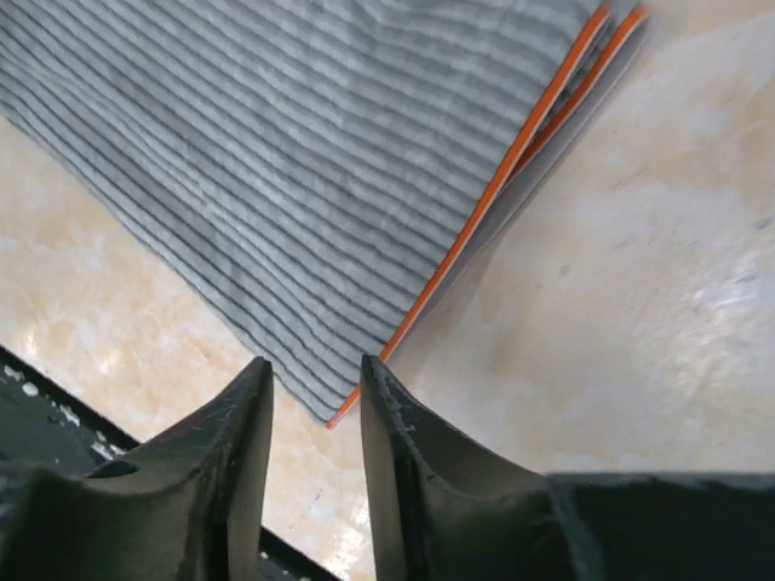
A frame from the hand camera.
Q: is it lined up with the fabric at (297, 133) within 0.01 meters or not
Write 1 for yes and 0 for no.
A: 0
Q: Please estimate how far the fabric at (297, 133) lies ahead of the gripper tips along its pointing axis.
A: 0.087 meters in the pointing direction.
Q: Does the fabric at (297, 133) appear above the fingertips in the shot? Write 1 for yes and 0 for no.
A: 1.
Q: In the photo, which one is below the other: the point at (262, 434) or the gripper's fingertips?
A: In the photo, the point at (262, 434) is below the gripper's fingertips.
